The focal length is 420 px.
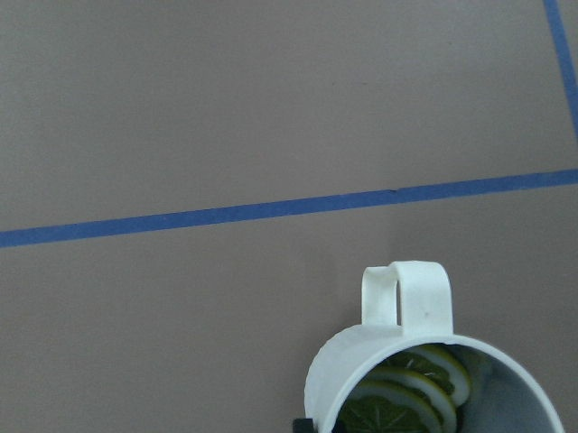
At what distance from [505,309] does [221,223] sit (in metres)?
0.184

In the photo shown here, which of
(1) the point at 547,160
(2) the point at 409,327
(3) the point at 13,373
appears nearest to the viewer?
(2) the point at 409,327

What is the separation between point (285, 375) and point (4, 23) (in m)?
0.302

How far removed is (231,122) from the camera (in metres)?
0.278

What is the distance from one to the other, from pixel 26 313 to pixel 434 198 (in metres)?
0.262

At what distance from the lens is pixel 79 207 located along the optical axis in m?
0.265

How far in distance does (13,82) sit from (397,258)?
278 millimetres

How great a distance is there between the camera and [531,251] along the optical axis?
26.6 centimetres

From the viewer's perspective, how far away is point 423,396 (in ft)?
0.613

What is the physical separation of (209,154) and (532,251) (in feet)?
0.708

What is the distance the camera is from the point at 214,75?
11.17 inches

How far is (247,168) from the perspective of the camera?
0.272 metres

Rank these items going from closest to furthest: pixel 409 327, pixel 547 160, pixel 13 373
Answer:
pixel 409 327
pixel 13 373
pixel 547 160

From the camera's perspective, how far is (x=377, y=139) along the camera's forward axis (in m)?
0.278

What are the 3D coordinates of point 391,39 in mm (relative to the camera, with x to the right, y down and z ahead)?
(71, -125, 292)

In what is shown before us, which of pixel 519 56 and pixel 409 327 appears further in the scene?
pixel 519 56

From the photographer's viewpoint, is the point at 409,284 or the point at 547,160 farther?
the point at 547,160

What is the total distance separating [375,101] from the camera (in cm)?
28.3

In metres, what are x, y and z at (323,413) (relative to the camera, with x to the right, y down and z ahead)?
(0.013, 0.076, 0.164)

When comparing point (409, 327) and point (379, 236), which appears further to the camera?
point (379, 236)

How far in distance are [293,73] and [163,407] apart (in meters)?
0.226

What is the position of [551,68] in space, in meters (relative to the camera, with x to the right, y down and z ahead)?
(0.182, -0.105, 0.291)

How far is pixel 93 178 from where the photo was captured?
268 millimetres
